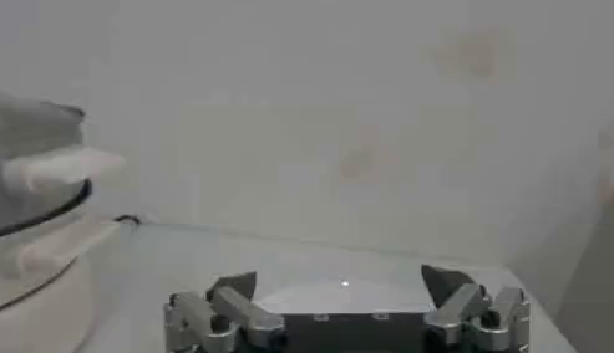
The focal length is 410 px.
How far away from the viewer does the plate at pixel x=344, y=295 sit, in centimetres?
48 cm
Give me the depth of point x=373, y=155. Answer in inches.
25 in
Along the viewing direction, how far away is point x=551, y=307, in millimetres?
641 mm
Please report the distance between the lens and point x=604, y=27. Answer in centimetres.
54 cm
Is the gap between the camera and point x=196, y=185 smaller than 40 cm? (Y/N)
N
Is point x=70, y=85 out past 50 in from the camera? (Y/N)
N
